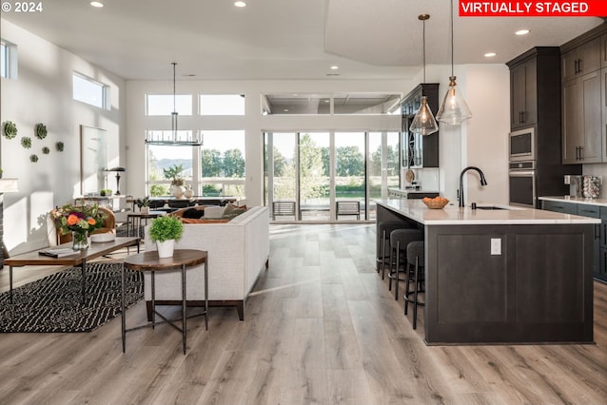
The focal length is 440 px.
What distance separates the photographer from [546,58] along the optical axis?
5760 millimetres

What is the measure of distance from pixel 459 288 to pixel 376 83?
26.7 feet

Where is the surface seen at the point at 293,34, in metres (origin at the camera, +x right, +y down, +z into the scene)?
(-0.16, -2.62, 6.93)

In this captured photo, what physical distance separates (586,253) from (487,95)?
4.13 meters

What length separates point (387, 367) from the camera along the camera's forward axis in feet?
8.63

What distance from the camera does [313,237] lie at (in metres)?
8.36

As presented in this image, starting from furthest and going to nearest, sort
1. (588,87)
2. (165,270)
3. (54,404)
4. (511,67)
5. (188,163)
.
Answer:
1. (188,163)
2. (511,67)
3. (588,87)
4. (165,270)
5. (54,404)

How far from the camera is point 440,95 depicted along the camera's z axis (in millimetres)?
8045

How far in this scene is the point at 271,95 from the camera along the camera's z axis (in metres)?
10.5

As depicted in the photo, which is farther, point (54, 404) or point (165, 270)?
point (165, 270)

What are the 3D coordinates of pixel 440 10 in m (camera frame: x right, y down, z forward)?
(1.37, -1.93, 4.47)

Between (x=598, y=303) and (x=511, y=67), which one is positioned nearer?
(x=598, y=303)

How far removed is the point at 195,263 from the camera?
9.98ft

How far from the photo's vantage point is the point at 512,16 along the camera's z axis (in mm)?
4252

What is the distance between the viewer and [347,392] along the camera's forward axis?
2.33 meters

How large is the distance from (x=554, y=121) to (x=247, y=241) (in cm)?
451

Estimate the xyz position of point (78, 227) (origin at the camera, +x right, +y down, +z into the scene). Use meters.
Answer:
(-2.11, 0.24, 4.16)

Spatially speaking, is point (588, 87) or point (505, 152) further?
point (505, 152)

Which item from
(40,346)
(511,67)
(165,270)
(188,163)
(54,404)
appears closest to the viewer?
(54,404)

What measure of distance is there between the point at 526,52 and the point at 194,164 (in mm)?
7263

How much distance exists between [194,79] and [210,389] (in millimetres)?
8964

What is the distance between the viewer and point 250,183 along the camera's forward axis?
1043cm

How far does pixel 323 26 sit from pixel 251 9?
3.80 feet
